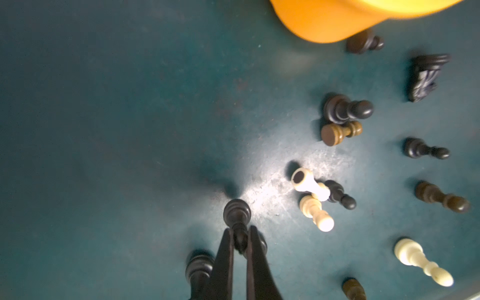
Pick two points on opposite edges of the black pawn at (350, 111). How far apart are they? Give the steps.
True span ≈ 3.0 cm
Edges: (324, 105), (370, 116)
Span in pixels = √((370 − 324)² + (116 − 105)²) = 47 px
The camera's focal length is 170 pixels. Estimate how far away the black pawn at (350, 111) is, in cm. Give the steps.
Distance from the camera = focal length × true span / span in pixels = 170 × 3.0 / 47 = 10.9 cm
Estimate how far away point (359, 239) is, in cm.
14.8
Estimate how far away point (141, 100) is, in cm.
12.0
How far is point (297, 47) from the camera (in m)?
0.12
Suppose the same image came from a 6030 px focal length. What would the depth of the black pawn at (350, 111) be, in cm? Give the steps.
Distance from the camera = focal length × true span / span in pixels = 6030 × 3.0 / 47 = 384.9 cm
